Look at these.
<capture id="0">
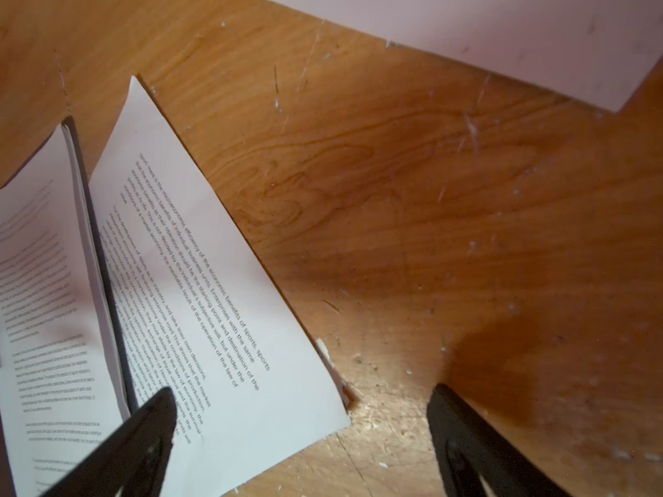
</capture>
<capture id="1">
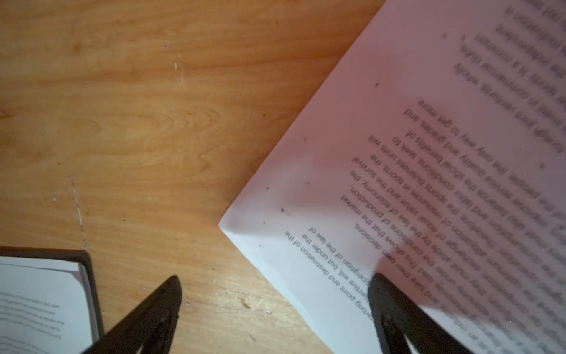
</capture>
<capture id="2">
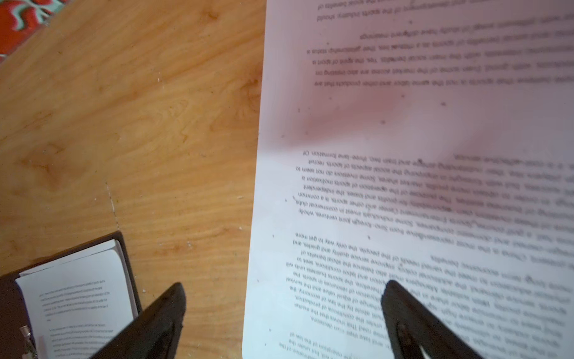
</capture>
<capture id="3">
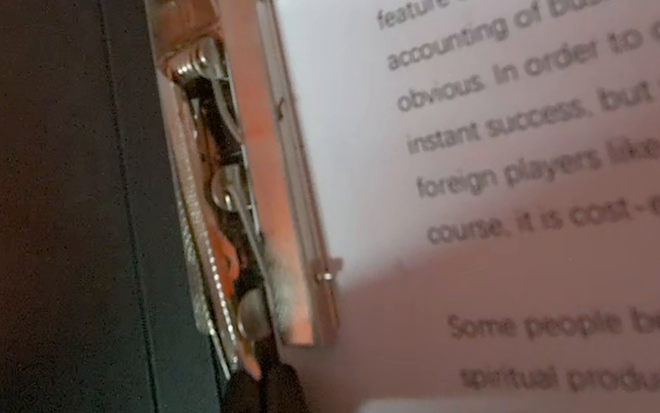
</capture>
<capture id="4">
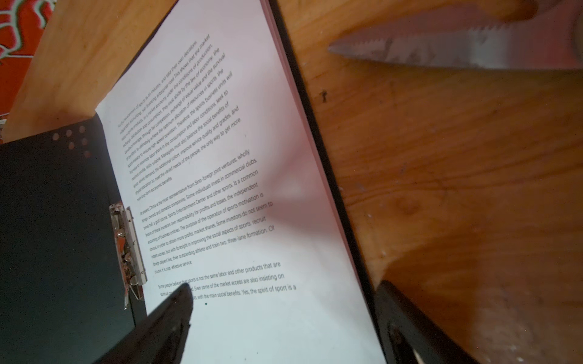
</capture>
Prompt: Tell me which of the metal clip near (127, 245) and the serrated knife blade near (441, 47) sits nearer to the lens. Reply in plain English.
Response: Of the serrated knife blade near (441, 47) and the metal clip near (127, 245), the one nearer the lens is the serrated knife blade.

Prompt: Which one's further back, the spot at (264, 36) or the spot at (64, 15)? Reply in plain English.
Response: Between the spot at (264, 36) and the spot at (64, 15), the one lying at greater depth is the spot at (64, 15).

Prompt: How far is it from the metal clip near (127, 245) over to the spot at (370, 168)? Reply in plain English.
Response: Straight-line distance, the metal clip near (127, 245) to the spot at (370, 168): 249 mm.

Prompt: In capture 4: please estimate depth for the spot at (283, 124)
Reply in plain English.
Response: Measured from the camera, the spot at (283, 124) is 118 mm away.

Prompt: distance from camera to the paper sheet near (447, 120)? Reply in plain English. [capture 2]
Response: The distance from the camera to the paper sheet near (447, 120) is 116 mm.

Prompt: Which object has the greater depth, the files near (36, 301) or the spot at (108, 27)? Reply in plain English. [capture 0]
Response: Of the files near (36, 301) and the spot at (108, 27), the more remote from the camera is the files near (36, 301).

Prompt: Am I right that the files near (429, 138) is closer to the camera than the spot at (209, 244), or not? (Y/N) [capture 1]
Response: Y.

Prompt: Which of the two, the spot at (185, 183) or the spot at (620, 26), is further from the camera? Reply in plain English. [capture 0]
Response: Out of the spot at (185, 183) and the spot at (620, 26), the one further from the camera is the spot at (185, 183).

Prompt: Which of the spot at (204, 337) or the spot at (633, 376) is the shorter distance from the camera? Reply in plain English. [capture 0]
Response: Looking at the spot at (204, 337) and the spot at (633, 376), what sits nearer the lens is the spot at (633, 376).

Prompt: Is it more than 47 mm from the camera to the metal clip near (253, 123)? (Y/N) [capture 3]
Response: Y.

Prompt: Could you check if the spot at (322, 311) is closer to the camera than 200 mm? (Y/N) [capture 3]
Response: Y.

